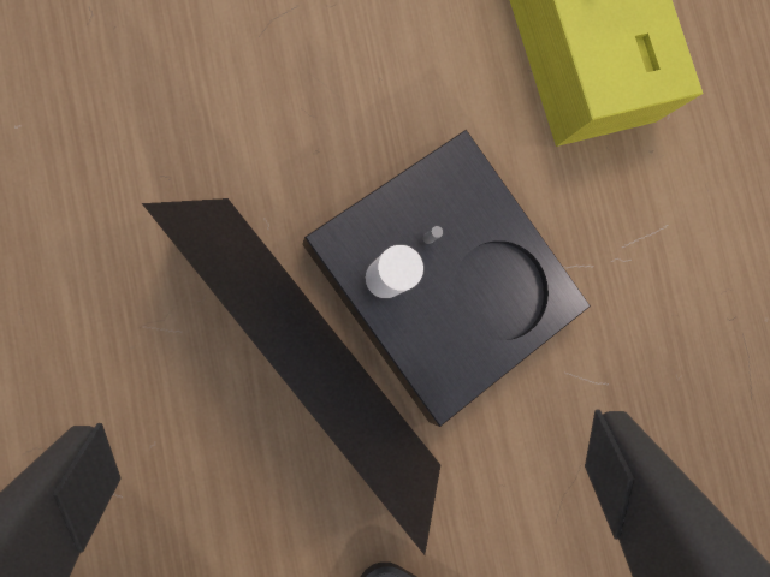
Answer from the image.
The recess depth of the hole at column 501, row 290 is 0.4 centimeters.
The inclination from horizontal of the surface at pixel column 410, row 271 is 0°.
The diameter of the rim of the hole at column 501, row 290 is 3.8 centimeters.
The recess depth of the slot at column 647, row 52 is 0.4 centimeters.
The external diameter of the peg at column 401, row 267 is 1.5 centimeters.
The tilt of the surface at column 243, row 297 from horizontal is 63°.
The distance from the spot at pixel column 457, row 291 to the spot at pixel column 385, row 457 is 6.8 centimeters.
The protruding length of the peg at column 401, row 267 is 2.7 centimeters.
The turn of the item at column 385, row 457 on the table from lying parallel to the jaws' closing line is 52°.
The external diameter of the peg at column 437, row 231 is 0.4 centimeters.
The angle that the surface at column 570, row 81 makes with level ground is 90°.
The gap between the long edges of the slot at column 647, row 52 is 0.6 centimeters.
